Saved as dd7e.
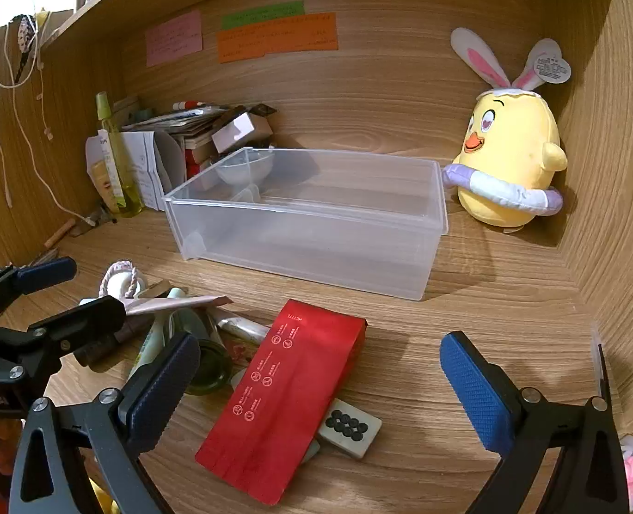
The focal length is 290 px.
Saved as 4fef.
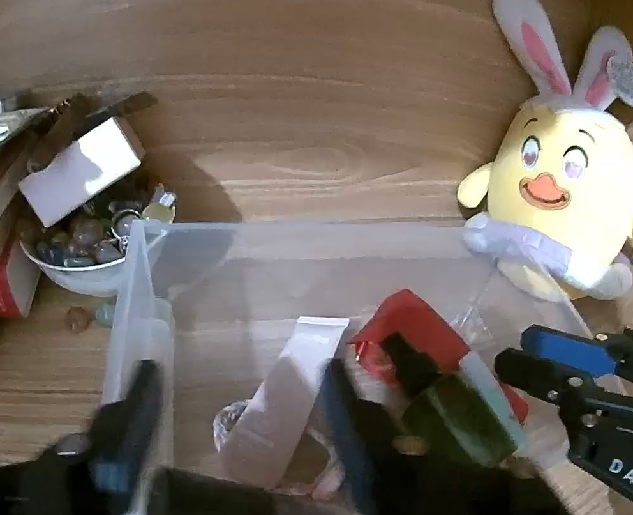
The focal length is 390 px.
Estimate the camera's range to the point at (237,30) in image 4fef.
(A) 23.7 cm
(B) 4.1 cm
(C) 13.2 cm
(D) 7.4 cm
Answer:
A
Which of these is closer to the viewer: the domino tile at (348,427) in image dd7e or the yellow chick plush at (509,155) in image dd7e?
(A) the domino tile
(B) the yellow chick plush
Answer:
A
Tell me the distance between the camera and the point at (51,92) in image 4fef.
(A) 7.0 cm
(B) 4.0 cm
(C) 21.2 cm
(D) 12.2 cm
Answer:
C
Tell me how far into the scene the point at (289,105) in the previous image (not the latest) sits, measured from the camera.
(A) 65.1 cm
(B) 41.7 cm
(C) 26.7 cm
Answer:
B
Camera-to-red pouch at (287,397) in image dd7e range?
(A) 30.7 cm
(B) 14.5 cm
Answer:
B
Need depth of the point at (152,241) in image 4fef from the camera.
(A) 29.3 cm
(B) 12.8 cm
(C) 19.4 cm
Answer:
C
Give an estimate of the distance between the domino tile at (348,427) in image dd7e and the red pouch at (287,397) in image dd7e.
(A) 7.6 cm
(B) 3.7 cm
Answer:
B
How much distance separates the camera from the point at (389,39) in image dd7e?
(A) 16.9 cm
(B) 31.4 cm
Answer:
B
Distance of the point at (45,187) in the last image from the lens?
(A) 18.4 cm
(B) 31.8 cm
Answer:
A
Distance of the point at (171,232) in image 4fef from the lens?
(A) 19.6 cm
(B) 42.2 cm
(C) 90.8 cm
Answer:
A
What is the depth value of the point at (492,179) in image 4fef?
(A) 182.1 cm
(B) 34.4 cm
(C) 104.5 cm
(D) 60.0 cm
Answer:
B
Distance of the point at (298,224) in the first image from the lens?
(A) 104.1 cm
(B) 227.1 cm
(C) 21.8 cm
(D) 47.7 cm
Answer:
C
